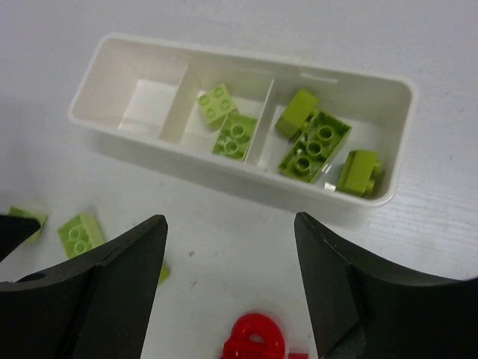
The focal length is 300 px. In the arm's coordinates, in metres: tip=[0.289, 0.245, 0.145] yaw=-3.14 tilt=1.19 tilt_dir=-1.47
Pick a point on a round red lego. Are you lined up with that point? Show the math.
Round red lego: pixel (254, 340)
Spot straight below the gripper: (269, 242)
Gap right in the picture ≈ -0.015 m
Gap up in the picture ≈ -0.080 m
Picture right, in the arm's axes = (cos(yaw), sin(yaw)) = (cos(-3.14), sin(-3.14)) = (-1.000, -0.002)
Picture up, in the arm's axes = (-sin(yaw), cos(yaw)) = (0.002, -1.000)
Move = gap right · picture right + gap up · picture up = -0.015 · (-1.000, -0.002) + (-0.080) · (0.002, -1.000) = (0.015, 0.080) m
New position = tip + move = (0.289, 0.245) + (0.015, 0.080) = (0.304, 0.325) m
Length of the move = √(0.015² + 0.080²) = 0.081 m
Lined up (within 0.02 m)? 0.081 ≥ 0.02, so no
